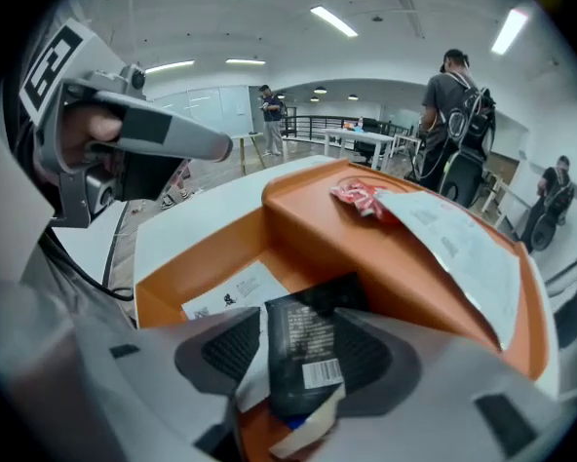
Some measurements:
Q1. I want to know how far point (191,180) is from the camera. [cm] Round it. Answer in JSON.
A1. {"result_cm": 284}

Q2. Identify the one closer to the camera: point (404,252) or point (300,235). Answer in JSON.
A2. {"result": "point (404,252)"}

Q3. Say the depth of point (365,235). [cm] Round it. Answer in JSON.
A3. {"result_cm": 8}

Q4. Report the depth value at point (347,152). [cm] Round it. Answer in JSON.
A4. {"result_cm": 327}

Q5. Give the depth of point (309,113) relative to the camera. [cm] Round it. Answer in JSON.
A5. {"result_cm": 447}

Q6. Give me the depth of point (280,186). [cm] Round it. Answer in JSON.
A6. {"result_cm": 13}

